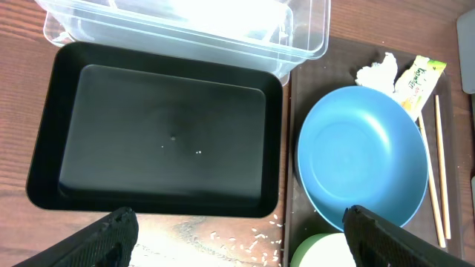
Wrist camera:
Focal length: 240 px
**Which way must the bowl at [361, 156] move to reach the black tray at [159, 141], left or right?
(A) left
(B) right**
(A) left

**Is the black tray at [159, 141] too wide to go between the gripper's fingers at their full opening of 36 centimeters?
(A) Yes
(B) No**
(B) No

